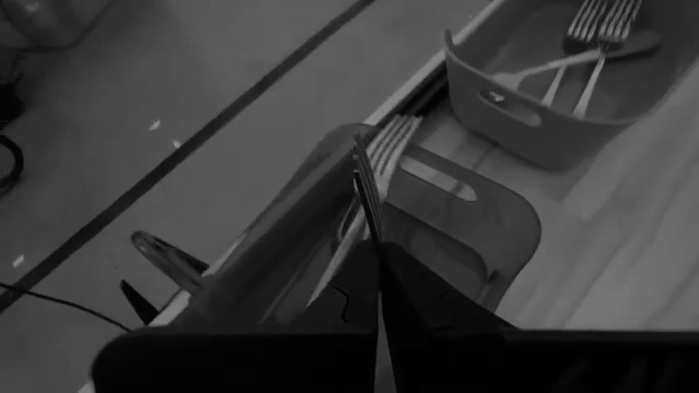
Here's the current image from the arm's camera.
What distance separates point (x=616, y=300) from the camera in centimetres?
~23.2 cm.
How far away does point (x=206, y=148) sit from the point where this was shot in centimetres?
~144.8 cm.
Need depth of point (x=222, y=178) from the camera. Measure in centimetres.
~136.4 cm.
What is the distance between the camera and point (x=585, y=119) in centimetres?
~20.7 cm.
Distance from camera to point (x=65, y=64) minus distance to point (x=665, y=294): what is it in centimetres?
~159.7 cm.
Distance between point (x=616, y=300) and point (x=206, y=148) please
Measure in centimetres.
~146.9 cm.
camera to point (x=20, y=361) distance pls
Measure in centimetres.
~115.7 cm.
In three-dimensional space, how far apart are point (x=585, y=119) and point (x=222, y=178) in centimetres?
~132.0 cm.
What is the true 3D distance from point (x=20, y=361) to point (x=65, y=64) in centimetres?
~146.6 cm.
